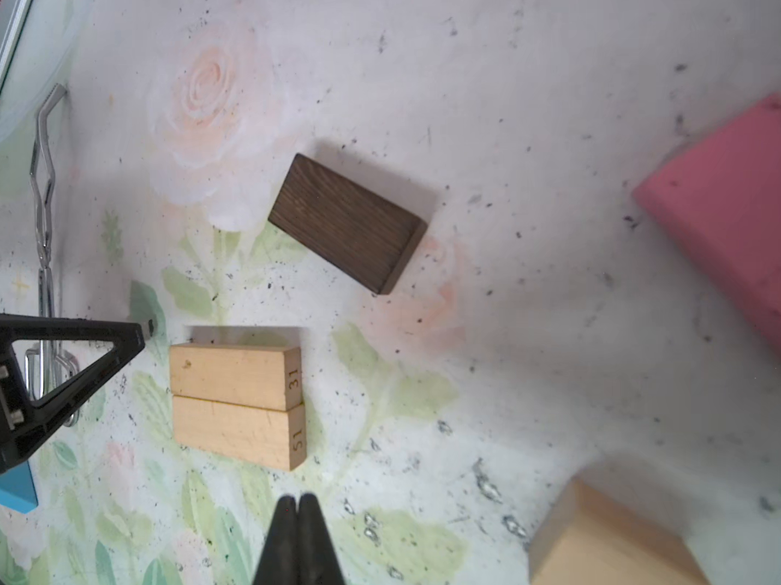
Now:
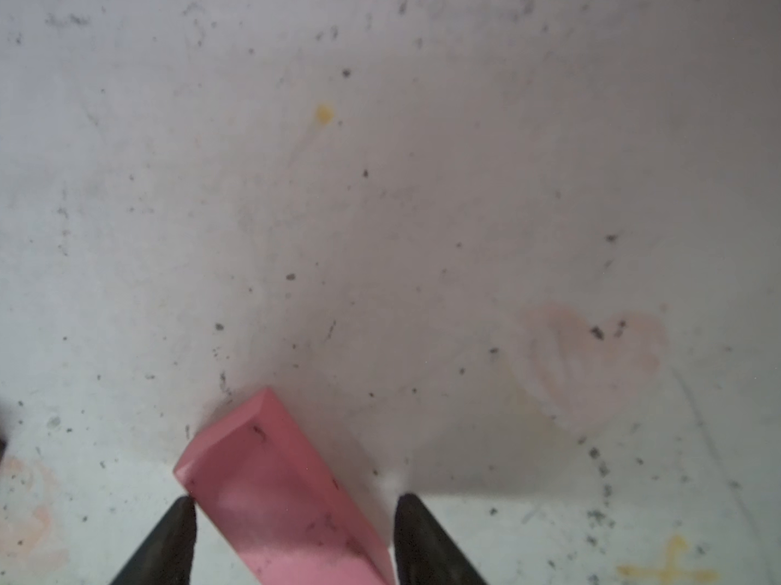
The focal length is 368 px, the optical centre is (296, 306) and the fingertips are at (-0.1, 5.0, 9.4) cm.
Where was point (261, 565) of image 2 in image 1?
[767, 276]
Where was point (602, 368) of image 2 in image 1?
out of view
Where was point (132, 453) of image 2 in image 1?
[554, 219]
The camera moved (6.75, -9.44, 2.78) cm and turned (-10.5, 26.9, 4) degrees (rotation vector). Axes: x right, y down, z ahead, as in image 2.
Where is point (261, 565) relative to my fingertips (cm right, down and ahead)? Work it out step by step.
Same point in image 1: (767, 276)
Lens distortion: small
Corrected for the turn = (767, 276) rotated by (10.5, -26.9, -4) degrees = (472, 208)
Shift in y = 208 - 565 = -357 px
Pixels from centre = 208 - 306 = -98 px
Depth = (focal length * move down - pixels from centre * move ahead) / shift = (368 * (-9.44) - (-98) * 2.78) / (-357) = (-3473.92 - (-272.44)) / (-357) = -3201.48 / (-357) = 9.0 cm
Right of the camera: about -0.8 cm
Down from the camera: about 5.9 cm
Offset = (right, down, depth) - fingertips = (-0.8, 5.9, 9.0) - (-0.1, 5.0, 9.4) = (-0.7, 0.9, -0.4) cm
Between the fingers? yes
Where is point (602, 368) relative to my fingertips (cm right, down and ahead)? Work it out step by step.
Same point in image 1: out of view, so can't triangulate
Estimated depth: about 9.2 cm
Right of the camera: about 7.7 cm
Down from the camera: about 1.4 cm
Offset = (right, down, depth) - fingertips = (7.7, 1.4, 9.2) - (-0.1, 5.0, 9.4) = (7.8, -3.6, -0.2) cm
Between the fingers? no
